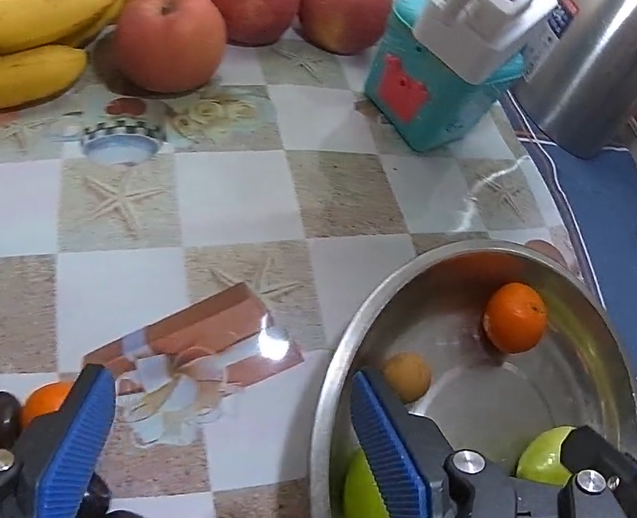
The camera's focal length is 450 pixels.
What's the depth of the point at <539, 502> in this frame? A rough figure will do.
8 centimetres
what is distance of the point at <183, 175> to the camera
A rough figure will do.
24 centimetres
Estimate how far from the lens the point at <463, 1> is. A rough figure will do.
19 centimetres
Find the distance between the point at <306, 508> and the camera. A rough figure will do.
19 centimetres
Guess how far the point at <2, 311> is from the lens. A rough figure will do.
18 centimetres
